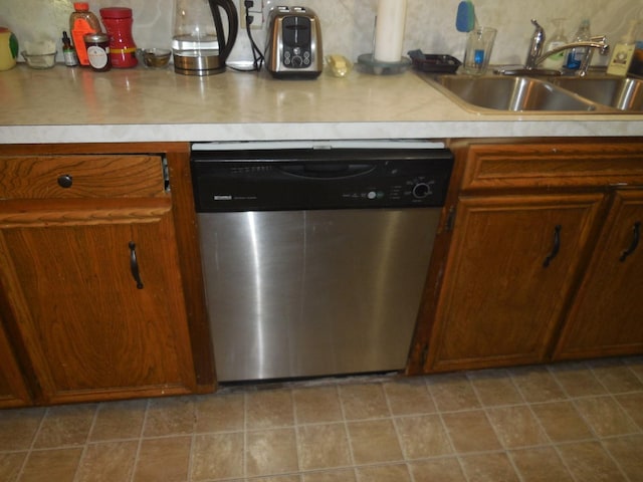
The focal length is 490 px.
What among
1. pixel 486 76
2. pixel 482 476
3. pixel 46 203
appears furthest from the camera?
pixel 486 76

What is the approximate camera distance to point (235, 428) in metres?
1.51

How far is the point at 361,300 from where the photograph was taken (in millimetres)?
1433

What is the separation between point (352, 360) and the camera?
1.59 metres

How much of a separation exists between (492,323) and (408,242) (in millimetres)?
447

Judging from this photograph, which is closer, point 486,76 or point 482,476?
point 482,476

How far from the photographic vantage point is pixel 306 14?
1.42 metres

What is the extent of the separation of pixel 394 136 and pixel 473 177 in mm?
242

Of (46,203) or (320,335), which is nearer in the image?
(46,203)

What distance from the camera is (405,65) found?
64.2 inches

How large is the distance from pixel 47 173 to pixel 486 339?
1.33 meters

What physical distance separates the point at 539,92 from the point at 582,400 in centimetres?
105

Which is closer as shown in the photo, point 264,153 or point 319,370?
point 264,153

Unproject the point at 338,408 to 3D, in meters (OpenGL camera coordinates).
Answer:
(0.05, -0.54, -1.59)

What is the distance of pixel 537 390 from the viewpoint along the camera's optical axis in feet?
5.55

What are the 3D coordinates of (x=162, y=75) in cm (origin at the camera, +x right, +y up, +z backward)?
(-49, 51, -151)

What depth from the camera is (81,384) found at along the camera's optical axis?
4.72ft

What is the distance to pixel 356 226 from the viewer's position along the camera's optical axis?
128 cm

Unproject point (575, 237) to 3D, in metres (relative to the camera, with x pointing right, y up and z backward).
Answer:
(0.73, 0.01, -1.42)

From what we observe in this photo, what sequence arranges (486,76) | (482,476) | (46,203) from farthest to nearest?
(486,76), (482,476), (46,203)

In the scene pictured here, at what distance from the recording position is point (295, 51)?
145 cm

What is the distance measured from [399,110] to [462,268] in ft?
1.59

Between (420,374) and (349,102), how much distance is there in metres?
0.92
